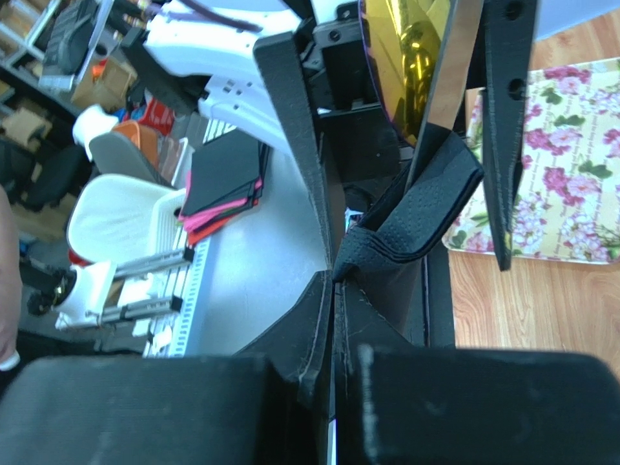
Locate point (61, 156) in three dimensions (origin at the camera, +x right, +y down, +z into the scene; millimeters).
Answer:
(-2038, -625, 3508)

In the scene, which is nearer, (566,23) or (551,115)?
(551,115)

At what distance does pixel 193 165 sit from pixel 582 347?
87.9 centimetres

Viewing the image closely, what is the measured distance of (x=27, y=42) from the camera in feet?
12.396

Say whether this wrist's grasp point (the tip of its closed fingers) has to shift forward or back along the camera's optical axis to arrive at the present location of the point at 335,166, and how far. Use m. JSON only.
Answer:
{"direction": "forward", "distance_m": 0.082}

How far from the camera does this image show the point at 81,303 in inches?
38.32

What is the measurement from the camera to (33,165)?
352.9 cm

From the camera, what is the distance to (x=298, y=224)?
76.4 centimetres

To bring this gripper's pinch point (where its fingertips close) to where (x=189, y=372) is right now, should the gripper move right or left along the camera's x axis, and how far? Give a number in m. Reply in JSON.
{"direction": "left", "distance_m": 0.017}

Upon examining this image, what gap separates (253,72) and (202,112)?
0.144 m

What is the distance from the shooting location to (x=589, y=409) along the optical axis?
30mm

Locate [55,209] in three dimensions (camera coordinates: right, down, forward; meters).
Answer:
(-2.087, -0.190, 3.523)

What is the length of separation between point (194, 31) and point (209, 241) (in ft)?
1.796

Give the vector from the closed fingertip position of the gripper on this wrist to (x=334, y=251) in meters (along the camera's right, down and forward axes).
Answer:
(0.005, -0.007, 0.057)

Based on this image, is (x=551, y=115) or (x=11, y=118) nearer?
(x=551, y=115)

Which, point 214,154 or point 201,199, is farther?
point 214,154

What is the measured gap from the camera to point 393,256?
0.445 ft

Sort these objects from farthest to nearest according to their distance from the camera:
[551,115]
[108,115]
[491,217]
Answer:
[108,115], [551,115], [491,217]

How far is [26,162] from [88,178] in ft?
1.773

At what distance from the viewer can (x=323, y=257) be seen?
2.274ft

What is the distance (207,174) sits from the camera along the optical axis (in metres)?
0.972

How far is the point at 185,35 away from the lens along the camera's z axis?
1.339 feet

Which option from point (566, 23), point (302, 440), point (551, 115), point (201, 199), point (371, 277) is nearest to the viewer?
point (302, 440)

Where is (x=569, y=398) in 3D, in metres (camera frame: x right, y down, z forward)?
(0.020, 0.013, 0.030)

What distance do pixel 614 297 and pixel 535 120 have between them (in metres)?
0.269

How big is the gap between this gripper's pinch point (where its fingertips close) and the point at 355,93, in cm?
12.3
